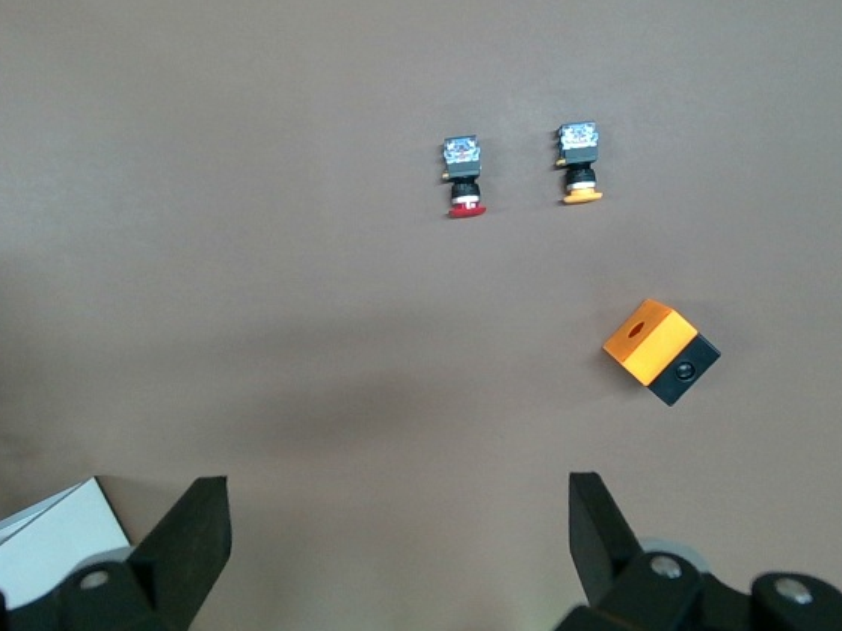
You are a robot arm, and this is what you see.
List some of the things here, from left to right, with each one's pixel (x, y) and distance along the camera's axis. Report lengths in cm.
orange and black block: [655, 344]; 54.4 cm
yellow push button switch: [655, 334]; 54.4 cm

